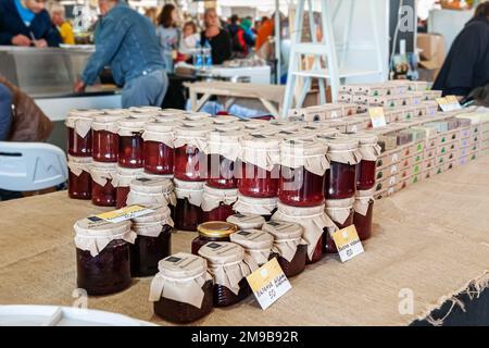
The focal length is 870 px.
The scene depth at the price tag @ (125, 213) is 1.24 meters.
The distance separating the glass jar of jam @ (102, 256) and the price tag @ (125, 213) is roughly 0.09 meters.
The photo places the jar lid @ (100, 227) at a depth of 1.17 meters.
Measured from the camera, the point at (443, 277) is 1.27 meters away.
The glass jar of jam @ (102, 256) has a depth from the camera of 1.17 meters.
